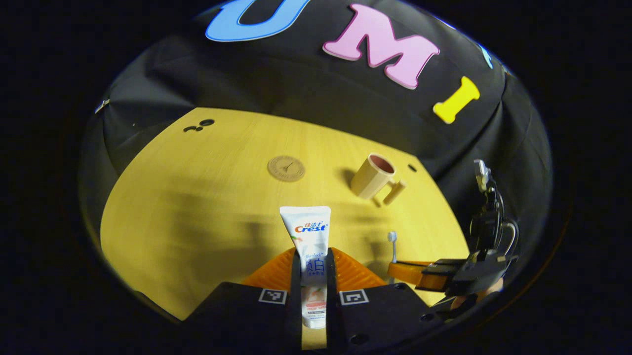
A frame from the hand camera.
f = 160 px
distance camera the toothpaste located at (306, 237)
(in mm) 113
What's the 3D distance the toothpaste located at (306, 237) to the spot at pixel (220, 127), in mm? 454
Given 500mm, is the spot at pixel (381, 156) nearer the camera than that? yes
Which is the far one, the spot at pixel (213, 97) or the spot at pixel (410, 137)? spot at pixel (410, 137)
closer to camera: the spot at pixel (306, 195) or the spot at pixel (220, 127)? spot at pixel (306, 195)
Say the depth of the spot at pixel (339, 221). (in mm) 302
